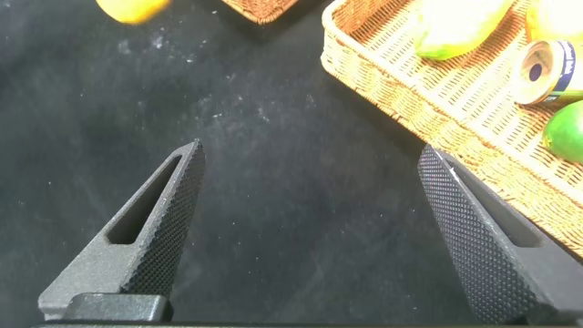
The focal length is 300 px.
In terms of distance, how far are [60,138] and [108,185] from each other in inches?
4.00

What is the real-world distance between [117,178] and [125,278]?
1.046 feet

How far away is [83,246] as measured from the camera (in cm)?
31.5

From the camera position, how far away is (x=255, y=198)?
324 millimetres

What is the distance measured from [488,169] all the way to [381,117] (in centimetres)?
12.3

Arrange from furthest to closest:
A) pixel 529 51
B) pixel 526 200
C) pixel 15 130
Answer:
pixel 15 130 > pixel 529 51 > pixel 526 200

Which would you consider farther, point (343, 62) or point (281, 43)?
point (281, 43)

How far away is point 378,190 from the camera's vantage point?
1.044 ft

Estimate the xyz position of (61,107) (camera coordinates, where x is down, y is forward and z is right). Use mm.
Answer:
(-78, 388, -302)

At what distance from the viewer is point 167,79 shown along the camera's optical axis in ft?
1.298

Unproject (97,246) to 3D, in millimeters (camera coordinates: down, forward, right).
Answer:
(21, 78, -51)

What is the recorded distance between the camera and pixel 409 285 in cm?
28.1

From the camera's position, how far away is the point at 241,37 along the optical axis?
0.414 meters

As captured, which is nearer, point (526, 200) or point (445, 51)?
point (526, 200)

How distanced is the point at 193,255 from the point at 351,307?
0.540 ft

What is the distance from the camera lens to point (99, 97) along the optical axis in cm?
39.1

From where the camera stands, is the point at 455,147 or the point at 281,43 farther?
the point at 281,43

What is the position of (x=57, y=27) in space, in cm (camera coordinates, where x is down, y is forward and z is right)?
(-21.3, 44.6, -35.3)

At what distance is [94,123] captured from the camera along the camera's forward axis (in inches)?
14.78

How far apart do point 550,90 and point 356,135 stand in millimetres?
192

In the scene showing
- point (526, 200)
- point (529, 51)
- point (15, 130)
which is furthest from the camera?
point (15, 130)

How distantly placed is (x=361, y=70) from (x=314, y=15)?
0.146 meters

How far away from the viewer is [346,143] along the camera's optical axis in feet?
1.121
